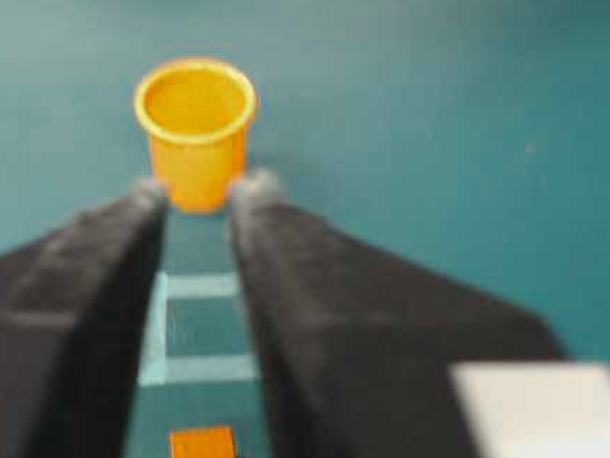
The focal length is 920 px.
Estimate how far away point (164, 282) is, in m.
0.445
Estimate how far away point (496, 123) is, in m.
0.518
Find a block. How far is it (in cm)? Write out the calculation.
Pixel: (203, 453)
Opposite edges: (171, 453), (234, 450)
Apparent span = √((234 − 171)² + (453 − 450)²) = 63 px
Real span ≈ 2.5 cm
Distance = focal length × real span ÷ apparent span = 920 × 2.5 ÷ 63 = 36.5 cm
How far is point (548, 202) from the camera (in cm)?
47.7
